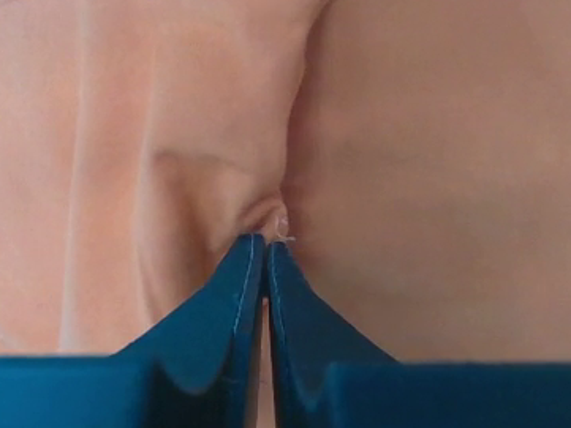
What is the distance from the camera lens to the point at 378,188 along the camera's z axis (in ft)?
0.486

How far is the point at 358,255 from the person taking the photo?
157 millimetres

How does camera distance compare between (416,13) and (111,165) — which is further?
(111,165)

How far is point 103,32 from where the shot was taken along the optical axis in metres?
0.160

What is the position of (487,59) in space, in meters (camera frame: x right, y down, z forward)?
(0.042, -0.032, 0.129)

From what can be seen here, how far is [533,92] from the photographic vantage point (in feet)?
0.421

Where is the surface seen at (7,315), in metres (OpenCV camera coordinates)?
(-0.098, 0.036, 0.217)

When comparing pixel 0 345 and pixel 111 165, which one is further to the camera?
pixel 0 345

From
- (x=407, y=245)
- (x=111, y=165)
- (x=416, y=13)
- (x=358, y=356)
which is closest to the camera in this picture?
(x=358, y=356)

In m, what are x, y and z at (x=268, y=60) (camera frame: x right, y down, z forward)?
(-0.004, -0.035, 0.139)

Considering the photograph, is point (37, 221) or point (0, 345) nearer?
point (37, 221)

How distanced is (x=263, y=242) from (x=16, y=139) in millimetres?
92

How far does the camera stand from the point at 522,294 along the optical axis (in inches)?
5.72

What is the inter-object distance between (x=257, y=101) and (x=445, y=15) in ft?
0.149

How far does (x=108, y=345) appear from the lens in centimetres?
19.6

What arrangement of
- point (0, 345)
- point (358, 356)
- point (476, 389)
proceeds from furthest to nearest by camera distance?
point (0, 345), point (358, 356), point (476, 389)

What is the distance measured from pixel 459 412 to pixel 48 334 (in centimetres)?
20.5

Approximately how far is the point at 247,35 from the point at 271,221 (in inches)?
1.79

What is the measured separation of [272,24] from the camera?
0.447ft

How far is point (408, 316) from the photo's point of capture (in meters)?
0.158

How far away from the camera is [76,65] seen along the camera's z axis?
0.167 meters

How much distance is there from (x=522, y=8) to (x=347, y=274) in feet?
0.245

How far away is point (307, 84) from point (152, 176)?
0.154 feet
